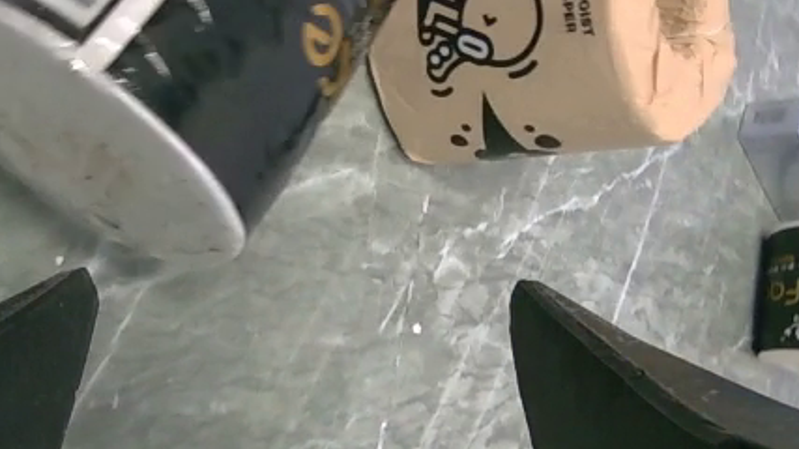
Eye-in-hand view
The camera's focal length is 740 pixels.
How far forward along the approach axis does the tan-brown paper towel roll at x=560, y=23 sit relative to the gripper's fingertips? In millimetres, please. 123 mm from the fingertips.
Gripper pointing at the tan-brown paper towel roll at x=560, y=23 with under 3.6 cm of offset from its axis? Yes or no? no
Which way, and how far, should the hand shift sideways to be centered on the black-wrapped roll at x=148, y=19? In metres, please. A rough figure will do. 0.03 m left, approximately.
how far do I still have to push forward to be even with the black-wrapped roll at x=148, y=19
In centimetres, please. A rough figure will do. It's 4 cm.
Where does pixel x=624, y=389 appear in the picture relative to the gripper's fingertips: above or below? In the picture, pixel x=624, y=389 is below the gripper's fingertips.
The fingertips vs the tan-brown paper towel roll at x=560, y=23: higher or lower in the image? The fingertips are lower in the image.
